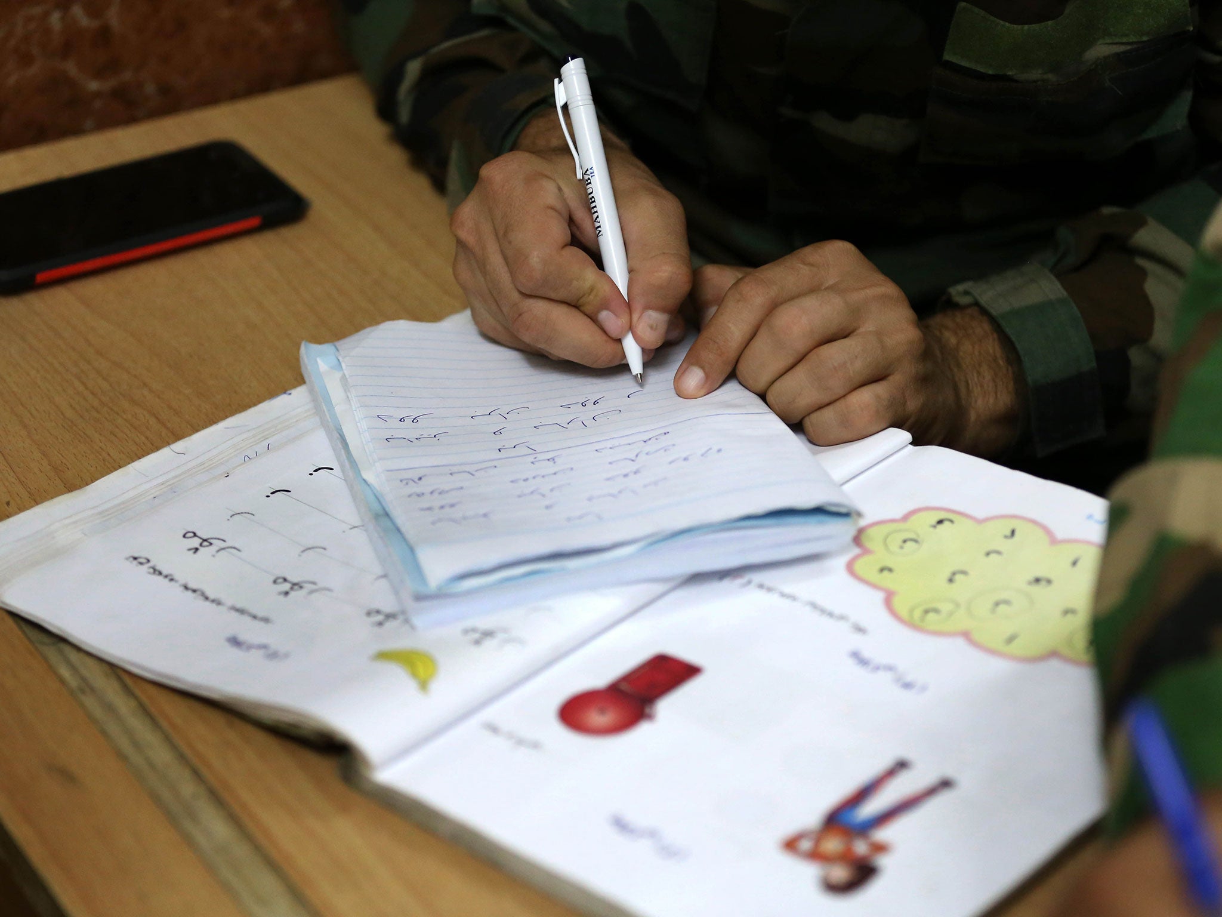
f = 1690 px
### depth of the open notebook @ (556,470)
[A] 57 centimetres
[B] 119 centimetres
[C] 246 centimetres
A

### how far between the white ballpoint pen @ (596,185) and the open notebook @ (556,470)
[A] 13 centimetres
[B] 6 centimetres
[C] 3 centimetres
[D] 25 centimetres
A

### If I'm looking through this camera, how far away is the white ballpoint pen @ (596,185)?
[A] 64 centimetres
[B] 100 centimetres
A

